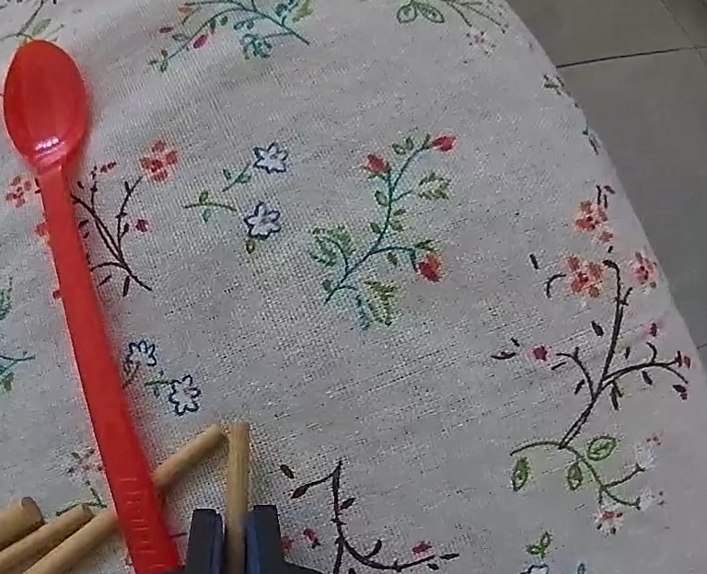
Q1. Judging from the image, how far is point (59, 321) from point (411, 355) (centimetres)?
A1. It's about 9.2 cm.

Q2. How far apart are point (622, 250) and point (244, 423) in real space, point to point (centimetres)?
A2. That's roughly 10.8 cm.

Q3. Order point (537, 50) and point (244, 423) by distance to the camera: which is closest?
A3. The nearer one is point (244, 423).

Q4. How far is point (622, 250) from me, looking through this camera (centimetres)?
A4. The depth is 13.9 cm.

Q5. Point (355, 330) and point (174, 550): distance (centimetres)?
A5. Approximately 6.9 cm.

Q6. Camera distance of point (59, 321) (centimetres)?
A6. Looks like 13.7 cm.

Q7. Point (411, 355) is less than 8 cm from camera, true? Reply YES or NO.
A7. NO

